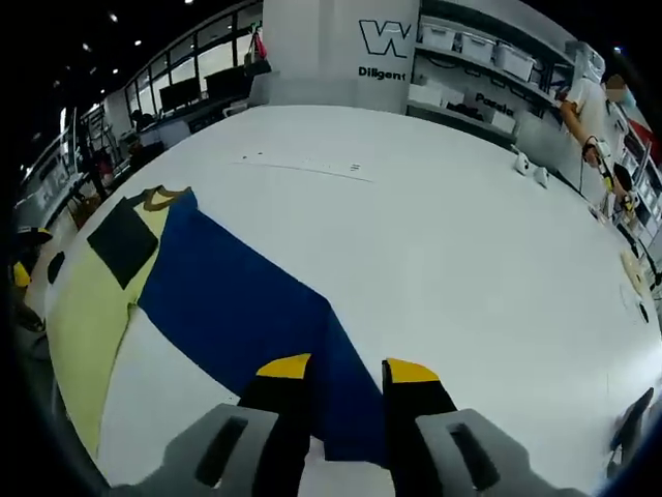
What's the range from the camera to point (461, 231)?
9.8 inches
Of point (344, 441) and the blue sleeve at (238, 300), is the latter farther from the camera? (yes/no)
yes
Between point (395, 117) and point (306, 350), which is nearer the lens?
point (306, 350)
